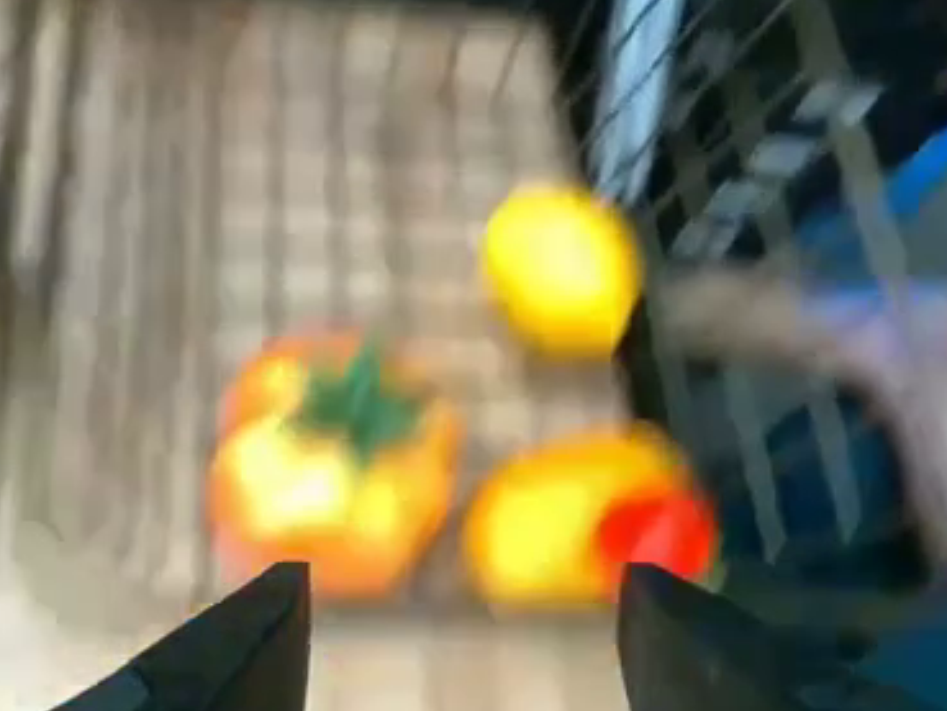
Input: Left or right: which way does the orange pepper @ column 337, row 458 travel to reach the smooth yellow-orange lemon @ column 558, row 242 in this shot?
Output: Right
Input: Is the smooth yellow-orange lemon more than 1 inch wide? (yes/no)
Output: Yes
Input: For the smooth yellow-orange lemon to reach the orange pepper, which vertical direction in the image does it need to move?
Output: Down
